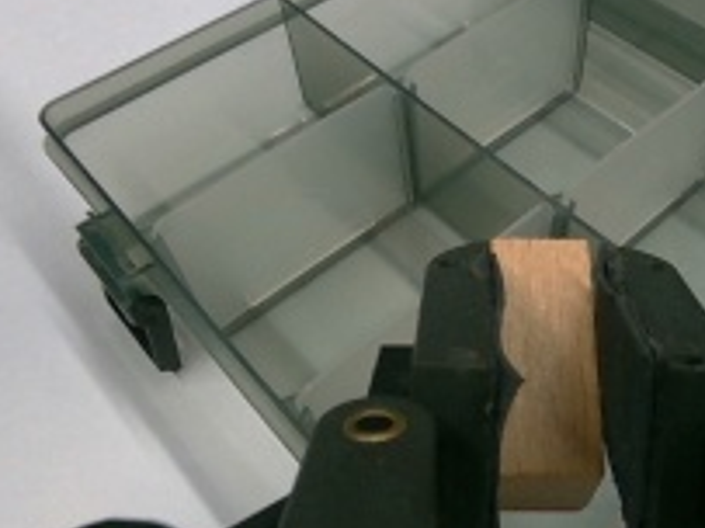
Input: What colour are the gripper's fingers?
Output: The gripper's fingers are black.
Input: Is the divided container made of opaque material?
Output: No, the divided container is transparent.
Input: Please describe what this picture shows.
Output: A black gripper holds a small wooden block in front of a transparent, grey-tinted plastic box with dividers, which rests on a white surface.
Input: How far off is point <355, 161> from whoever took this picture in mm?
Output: Roughly 175 millimetres from the viewpoint.
